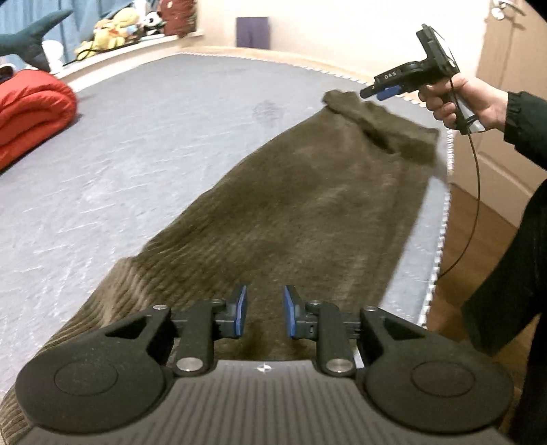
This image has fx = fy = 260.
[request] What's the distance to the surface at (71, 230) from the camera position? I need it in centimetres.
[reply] 31.2
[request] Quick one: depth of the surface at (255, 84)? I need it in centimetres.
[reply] 76.1
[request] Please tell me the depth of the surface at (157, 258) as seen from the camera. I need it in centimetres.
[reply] 21.3
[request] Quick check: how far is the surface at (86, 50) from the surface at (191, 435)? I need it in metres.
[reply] 1.845
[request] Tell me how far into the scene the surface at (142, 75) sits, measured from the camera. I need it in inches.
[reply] 37.5
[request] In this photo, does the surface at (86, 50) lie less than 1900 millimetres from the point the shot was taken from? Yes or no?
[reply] Yes.
